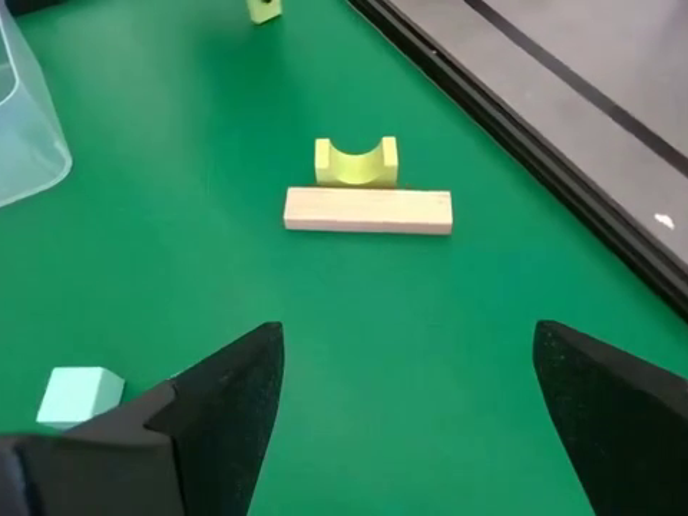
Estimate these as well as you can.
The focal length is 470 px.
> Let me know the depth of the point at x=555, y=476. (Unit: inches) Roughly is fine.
10 inches.
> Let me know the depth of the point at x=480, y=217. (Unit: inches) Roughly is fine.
14 inches.
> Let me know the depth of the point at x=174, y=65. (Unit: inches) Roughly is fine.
18 inches.
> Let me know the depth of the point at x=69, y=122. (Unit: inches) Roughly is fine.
16 inches.
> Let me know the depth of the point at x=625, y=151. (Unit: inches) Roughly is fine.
58 inches.
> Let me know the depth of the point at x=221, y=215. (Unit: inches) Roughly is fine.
14 inches.
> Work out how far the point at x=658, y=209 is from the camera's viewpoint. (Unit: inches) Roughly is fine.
53 inches.
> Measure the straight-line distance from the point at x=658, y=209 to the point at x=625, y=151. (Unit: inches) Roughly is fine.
10 inches.
